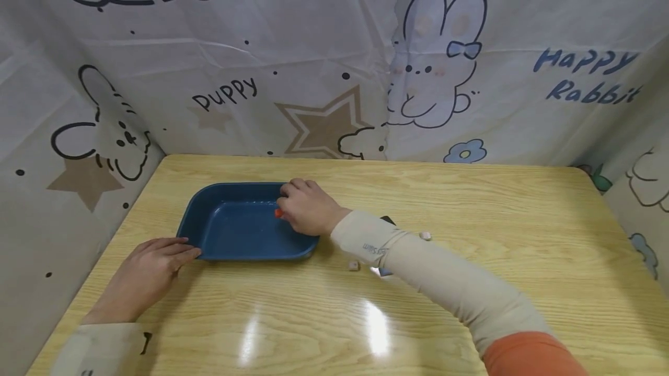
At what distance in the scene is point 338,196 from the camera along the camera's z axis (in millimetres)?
565

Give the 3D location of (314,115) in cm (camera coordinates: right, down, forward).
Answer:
(-5.2, -16.2, 52.1)

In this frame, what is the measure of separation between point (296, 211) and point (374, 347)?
0.859 feet

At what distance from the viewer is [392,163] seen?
0.62m

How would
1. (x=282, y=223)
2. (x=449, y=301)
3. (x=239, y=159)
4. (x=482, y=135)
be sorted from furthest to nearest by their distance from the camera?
(x=239, y=159), (x=482, y=135), (x=282, y=223), (x=449, y=301)

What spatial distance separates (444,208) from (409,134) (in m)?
0.19

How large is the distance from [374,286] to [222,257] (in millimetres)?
282

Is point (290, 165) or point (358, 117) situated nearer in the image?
point (358, 117)

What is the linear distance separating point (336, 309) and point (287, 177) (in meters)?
0.32

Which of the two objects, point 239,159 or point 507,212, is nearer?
point 507,212

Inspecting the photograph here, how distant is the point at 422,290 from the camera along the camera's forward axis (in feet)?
0.97

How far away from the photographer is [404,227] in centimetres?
51.6

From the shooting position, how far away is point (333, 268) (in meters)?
0.47

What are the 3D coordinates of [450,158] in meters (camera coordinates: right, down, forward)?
(0.259, -0.078, 0.610)

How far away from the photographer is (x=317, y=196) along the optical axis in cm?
40.0

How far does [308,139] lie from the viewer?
0.57 metres

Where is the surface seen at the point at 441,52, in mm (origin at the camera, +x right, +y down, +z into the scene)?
(163, -244, 421)

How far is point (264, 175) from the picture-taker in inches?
23.70

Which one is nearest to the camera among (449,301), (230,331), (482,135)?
(449,301)

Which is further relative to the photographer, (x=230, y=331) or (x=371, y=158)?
(x=371, y=158)

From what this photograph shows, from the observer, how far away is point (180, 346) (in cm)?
40.1

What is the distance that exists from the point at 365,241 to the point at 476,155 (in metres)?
0.43

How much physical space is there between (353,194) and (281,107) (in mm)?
245
